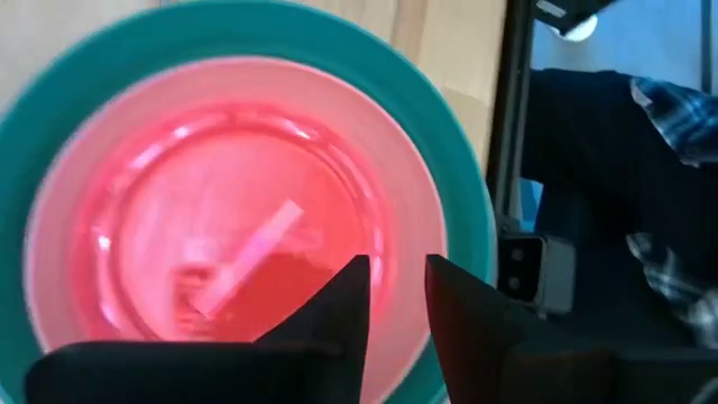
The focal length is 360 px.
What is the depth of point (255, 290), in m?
0.191
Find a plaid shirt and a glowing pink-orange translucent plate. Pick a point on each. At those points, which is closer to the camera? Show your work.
Plaid shirt: at (681, 110), depth ≈ 56.8 cm
Glowing pink-orange translucent plate: at (240, 175), depth ≈ 19.6 cm
Compare the depths: 19.6 < 56.8
Closer to the camera: glowing pink-orange translucent plate
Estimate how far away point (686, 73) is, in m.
1.665
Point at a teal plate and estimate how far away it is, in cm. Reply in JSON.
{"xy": [181, 34], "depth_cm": 17.9}
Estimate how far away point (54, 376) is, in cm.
3.5
